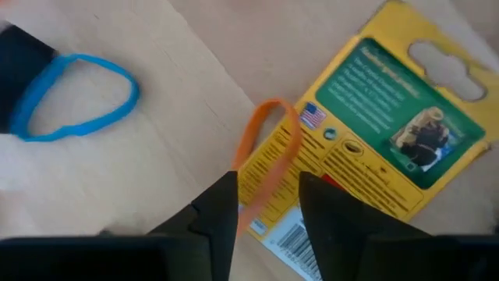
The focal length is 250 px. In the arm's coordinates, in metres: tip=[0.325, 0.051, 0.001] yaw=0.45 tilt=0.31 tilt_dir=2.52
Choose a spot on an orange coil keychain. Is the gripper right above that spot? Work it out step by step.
Orange coil keychain: at (269, 184)
Where the gripper would land: (273, 179)
Offset right in the image ~ -0.002 m
Offset up in the image ~ -0.002 m
Image right, in the arm's axes = (cos(yaw), sin(yaw)) = (cos(0.45), sin(0.45)) = (0.900, 0.435)
Image up, in the arm's axes = (-sin(yaw), cos(yaw)) = (-0.435, 0.900)
Move = offset right * image right + offset up * image up = -0.002 * (0.900, 0.435) + (-0.002) * (-0.435, 0.900) = (-0.001, -0.003) m
Target = tip + move = (0.325, 0.051) + (-0.001, -0.003) = (0.324, 0.048) m
Length of the move = sqrt((-0.001)**2 + (-0.003)**2) = 0.003 m
Lined up (within 0.02 m)? 0.003 < 0.02, so yes
